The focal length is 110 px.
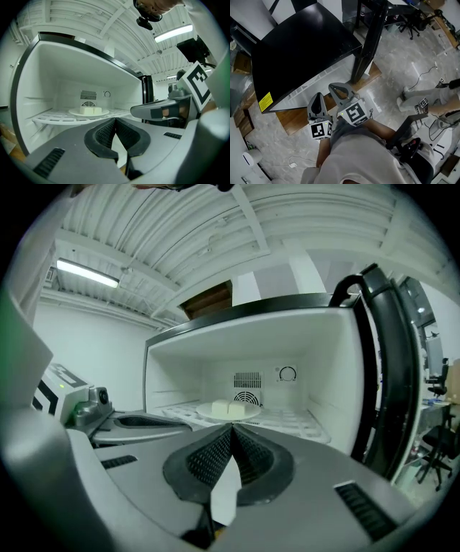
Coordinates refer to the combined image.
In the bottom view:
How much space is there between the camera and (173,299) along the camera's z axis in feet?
7.388

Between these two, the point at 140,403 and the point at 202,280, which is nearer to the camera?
the point at 202,280

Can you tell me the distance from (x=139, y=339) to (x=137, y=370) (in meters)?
1.108

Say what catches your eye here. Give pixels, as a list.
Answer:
- round white plate (248,416)

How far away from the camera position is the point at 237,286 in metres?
1.741

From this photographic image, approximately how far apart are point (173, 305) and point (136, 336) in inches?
74.79

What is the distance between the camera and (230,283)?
6.727 ft

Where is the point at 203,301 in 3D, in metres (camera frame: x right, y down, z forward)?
(-0.700, -1.732, 2.534)

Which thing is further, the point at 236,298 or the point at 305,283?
the point at 236,298

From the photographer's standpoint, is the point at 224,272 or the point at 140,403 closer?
the point at 224,272

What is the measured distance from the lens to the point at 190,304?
8.660ft

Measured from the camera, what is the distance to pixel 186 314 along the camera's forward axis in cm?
283.5

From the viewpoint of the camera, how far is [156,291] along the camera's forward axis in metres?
2.157

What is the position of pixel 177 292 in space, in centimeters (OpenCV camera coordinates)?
(-119.1, -172.5, 206.6)

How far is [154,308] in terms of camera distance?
281.9 cm

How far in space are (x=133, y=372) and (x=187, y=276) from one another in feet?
10.898

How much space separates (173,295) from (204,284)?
833mm

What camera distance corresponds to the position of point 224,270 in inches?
63.29
